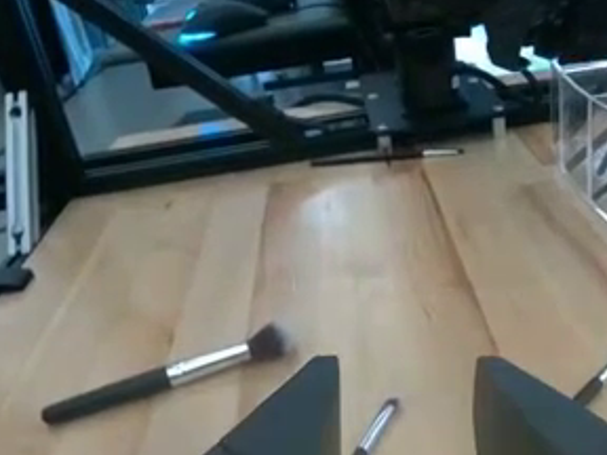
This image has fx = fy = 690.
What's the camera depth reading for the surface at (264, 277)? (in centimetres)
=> 46.8cm
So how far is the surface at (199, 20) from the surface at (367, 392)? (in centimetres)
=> 74.1cm
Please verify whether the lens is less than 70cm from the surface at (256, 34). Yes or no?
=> No
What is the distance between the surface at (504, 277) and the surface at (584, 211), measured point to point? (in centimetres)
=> 10.1cm
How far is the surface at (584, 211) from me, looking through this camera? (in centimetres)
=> 46.8cm
